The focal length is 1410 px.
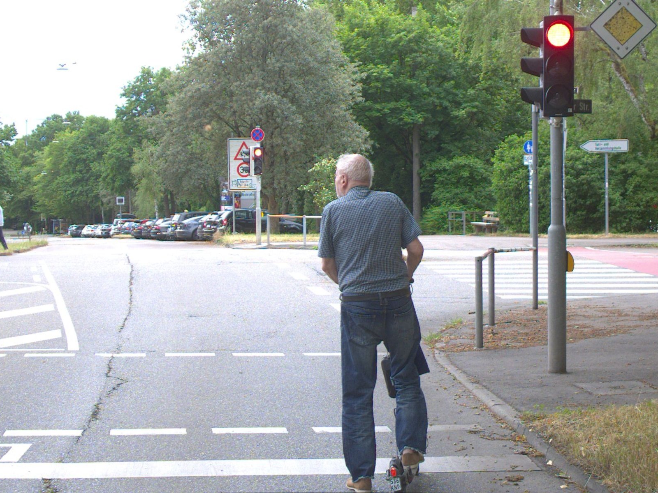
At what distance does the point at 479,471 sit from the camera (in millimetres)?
8330

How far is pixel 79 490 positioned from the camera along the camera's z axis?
25.5 ft

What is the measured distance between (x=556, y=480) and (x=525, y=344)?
7273 millimetres

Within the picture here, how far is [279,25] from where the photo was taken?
51.5 metres

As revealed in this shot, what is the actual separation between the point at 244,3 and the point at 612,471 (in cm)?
4568

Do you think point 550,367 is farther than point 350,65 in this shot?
No

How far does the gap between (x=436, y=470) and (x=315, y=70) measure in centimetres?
4448

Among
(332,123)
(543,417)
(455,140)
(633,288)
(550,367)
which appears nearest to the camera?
(543,417)

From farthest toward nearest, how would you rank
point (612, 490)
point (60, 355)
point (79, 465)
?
point (60, 355)
point (79, 465)
point (612, 490)

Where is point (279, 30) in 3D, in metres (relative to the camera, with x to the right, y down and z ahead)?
(-1.83, -7.89, 51.69)

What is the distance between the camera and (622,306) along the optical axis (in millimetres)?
20590

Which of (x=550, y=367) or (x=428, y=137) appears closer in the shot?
(x=550, y=367)

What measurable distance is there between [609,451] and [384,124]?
56.0m

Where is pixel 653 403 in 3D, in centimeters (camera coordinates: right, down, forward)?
(239, 115, 1039)

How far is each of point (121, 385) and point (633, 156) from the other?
34.6 metres

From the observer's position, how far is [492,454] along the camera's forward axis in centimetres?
893

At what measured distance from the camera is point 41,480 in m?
7.95

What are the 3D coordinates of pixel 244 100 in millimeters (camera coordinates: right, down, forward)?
(-3159, -5407, 52518)

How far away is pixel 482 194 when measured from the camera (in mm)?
60038

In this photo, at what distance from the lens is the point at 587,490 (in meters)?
7.81

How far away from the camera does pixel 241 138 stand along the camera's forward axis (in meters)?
53.6

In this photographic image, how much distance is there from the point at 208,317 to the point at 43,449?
9567 mm

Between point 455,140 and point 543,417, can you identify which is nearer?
point 543,417
